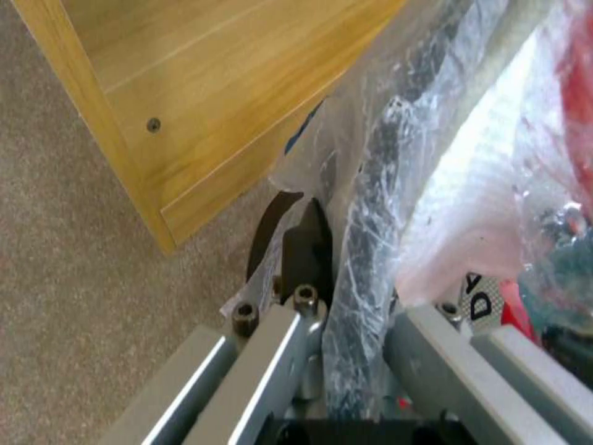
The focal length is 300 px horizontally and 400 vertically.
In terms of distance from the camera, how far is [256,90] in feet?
1.150

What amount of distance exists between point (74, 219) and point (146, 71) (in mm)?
164

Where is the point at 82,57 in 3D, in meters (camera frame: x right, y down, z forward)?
(-0.110, -0.064, 0.154)

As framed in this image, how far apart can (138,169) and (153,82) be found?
13.5cm

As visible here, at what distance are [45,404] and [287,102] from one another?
0.358 metres

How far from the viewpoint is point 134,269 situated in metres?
0.363

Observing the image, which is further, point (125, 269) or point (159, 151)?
point (125, 269)

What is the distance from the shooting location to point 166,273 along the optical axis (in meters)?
0.369

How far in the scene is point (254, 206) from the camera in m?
0.410

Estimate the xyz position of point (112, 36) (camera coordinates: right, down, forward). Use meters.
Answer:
(-0.204, -0.157, 0.333)

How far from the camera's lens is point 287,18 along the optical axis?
39.0 cm

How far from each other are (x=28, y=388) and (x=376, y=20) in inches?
21.13

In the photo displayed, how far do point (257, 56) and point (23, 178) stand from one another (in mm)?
310

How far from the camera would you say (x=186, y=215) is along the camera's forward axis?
33.7 cm

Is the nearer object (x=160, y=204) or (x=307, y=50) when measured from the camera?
(x=160, y=204)

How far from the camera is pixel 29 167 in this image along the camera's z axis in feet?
1.225

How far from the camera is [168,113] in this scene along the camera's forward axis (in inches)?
12.67

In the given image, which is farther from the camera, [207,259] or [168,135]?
[207,259]

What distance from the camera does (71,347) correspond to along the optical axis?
33.2cm

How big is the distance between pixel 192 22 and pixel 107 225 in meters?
0.212

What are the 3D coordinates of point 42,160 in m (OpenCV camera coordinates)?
(-0.320, -0.061, 0.378)
